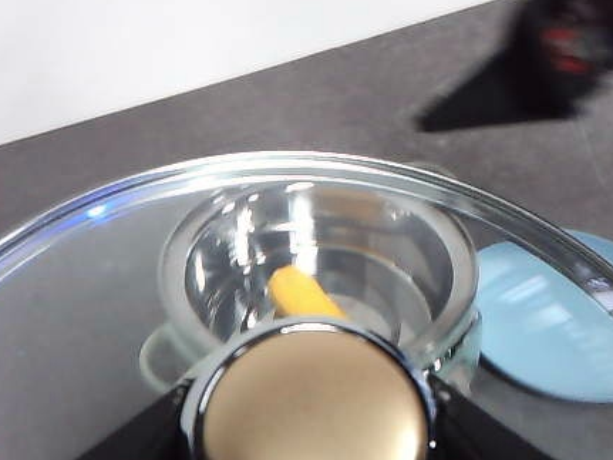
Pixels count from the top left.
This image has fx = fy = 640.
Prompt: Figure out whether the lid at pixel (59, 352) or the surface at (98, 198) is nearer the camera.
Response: The surface at (98, 198)

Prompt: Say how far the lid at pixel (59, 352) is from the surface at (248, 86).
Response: About 0.484 m

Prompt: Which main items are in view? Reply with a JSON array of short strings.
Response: ["glass lid with a tan-topped knob", "shiny metal pot", "yellow-orange stick-shaped item", "light blue rounded dish-like item", "blurry black object with red parts"]

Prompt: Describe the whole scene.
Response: A clear lid with a metal rim and a tan-topped knob fills the foreground, and a shiny metal pot holding a yellow-orange stick-shaped item is seen through it. A light blue, rounded, dish-like item lies to the right on a dark grey surface. A blurry black object with red parts is at the upper right, and a plain white area is at the upper left.

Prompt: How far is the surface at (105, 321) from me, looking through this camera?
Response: About 0.606 m

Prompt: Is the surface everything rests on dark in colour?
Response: Yes, it's dark grey.

